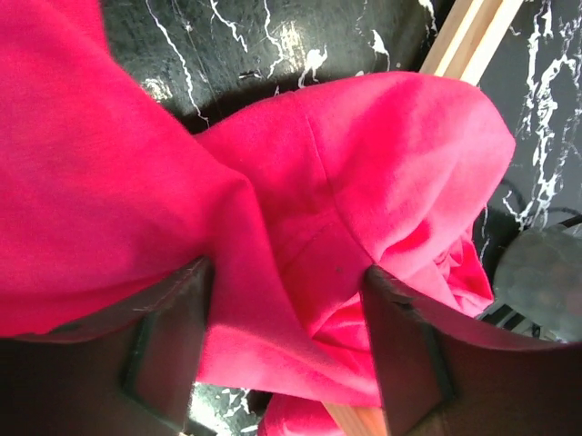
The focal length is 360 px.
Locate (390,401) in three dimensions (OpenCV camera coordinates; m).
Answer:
(0.029, 0.054, 0.106)

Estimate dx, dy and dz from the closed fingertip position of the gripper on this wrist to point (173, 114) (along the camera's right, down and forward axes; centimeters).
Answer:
(-5.0, -6.6, 0.6)

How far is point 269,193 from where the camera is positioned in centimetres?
14.0

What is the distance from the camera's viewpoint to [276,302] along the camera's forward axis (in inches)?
5.02

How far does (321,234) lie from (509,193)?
24.9 cm

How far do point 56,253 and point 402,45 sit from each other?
198 millimetres

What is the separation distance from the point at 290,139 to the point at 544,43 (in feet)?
0.802

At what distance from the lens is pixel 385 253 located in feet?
0.485

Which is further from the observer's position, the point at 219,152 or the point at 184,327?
the point at 219,152

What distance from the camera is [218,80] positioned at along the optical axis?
159mm

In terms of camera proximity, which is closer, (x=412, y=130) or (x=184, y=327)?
(x=184, y=327)

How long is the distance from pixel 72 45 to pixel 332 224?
0.344 ft

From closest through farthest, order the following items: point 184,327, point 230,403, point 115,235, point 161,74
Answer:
point 184,327 < point 115,235 < point 161,74 < point 230,403

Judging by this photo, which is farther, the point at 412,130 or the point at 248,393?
the point at 248,393

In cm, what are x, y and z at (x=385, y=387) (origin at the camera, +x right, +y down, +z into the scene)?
(2.9, 5.2, 11.1)

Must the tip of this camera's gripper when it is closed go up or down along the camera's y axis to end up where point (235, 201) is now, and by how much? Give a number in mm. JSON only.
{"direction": "up", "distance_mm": 27}

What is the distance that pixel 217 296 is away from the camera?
13.2cm

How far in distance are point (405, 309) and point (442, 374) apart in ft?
0.081

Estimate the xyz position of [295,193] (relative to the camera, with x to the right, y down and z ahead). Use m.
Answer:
(0.001, -0.011, 0.140)

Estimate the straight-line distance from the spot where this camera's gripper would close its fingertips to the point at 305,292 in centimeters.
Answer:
1.7

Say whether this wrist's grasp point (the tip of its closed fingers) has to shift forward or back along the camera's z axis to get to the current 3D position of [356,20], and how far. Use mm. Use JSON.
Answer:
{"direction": "forward", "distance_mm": 31}

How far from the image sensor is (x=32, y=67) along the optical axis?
0.107 metres

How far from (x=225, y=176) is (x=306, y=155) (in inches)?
1.26

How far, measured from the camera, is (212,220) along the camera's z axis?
13.4cm

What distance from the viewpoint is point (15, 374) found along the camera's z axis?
43mm

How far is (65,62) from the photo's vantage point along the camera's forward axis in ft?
0.360

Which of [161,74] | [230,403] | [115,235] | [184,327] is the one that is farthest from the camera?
[230,403]
